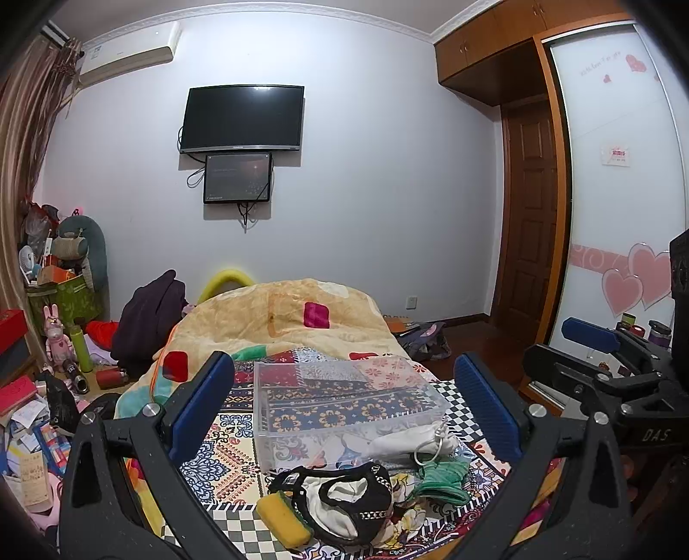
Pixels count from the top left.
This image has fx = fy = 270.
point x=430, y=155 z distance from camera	1.7 m.
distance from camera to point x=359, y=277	1.8 m.
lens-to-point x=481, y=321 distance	2.3 m.
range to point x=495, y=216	2.1 m.
